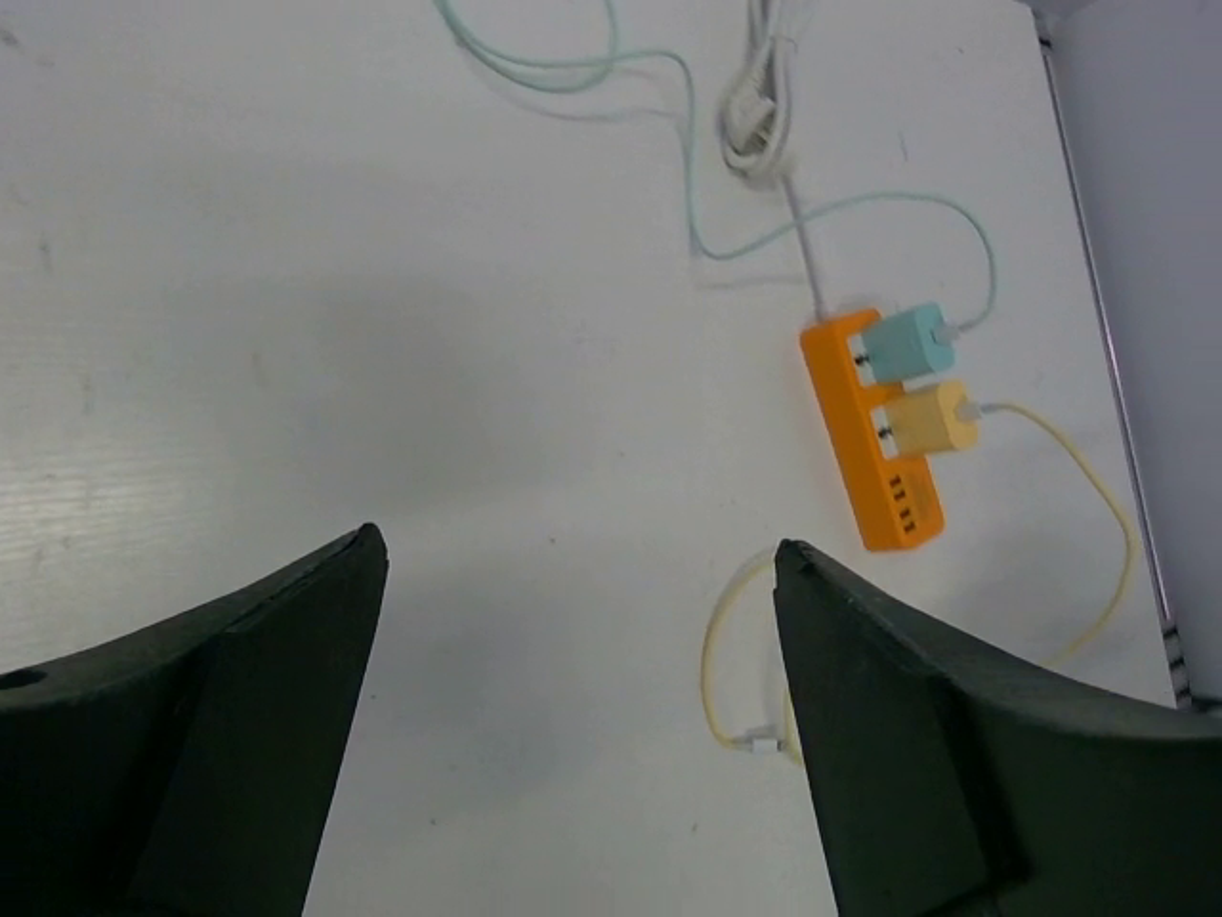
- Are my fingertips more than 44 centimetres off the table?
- no
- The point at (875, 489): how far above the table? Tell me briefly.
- The point at (875, 489) is 2.5 centimetres above the table.
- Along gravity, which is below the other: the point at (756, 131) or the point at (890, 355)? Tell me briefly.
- Of the point at (756, 131) and the point at (890, 355), the point at (756, 131) is lower.
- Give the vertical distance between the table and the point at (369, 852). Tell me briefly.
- Measured up from the table, the point at (369, 852) is at 0.0 centimetres.
